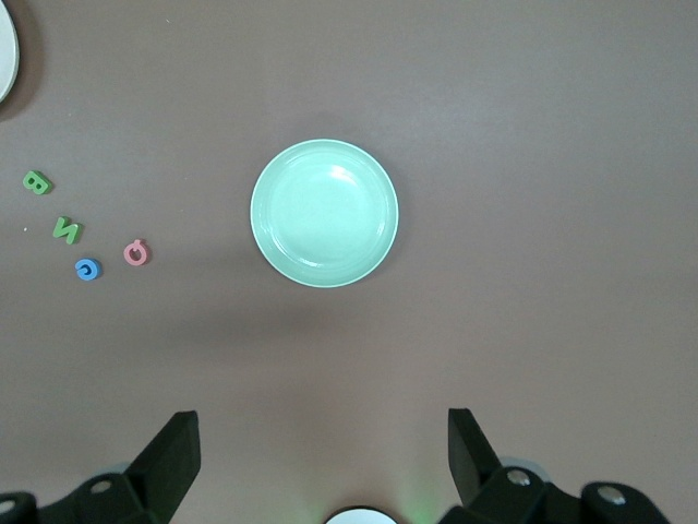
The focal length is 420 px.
Seen from the camera, the point at [71, 305] lies at a depth of 62.3 cm.
The point at [179, 114] and the point at [71, 305] are 32.7 cm apart.
The point at [175, 105] is at a depth of 56.4 cm.
Looking through the camera, the point at [373, 194] is about 57.6 cm away.
The point at [421, 508] is at a depth of 67.8 cm.
